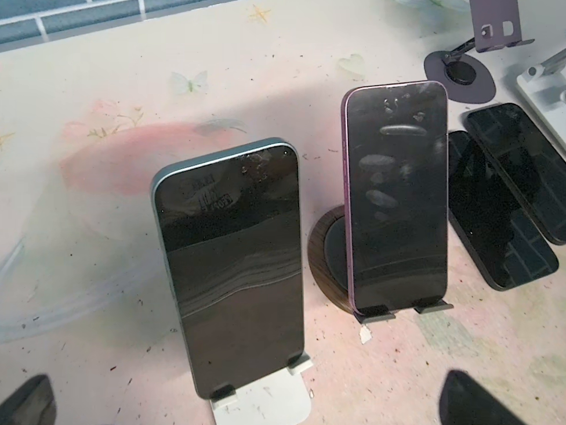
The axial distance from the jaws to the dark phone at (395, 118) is 16.9cm.
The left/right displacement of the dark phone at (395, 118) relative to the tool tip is 9.5cm to the right.
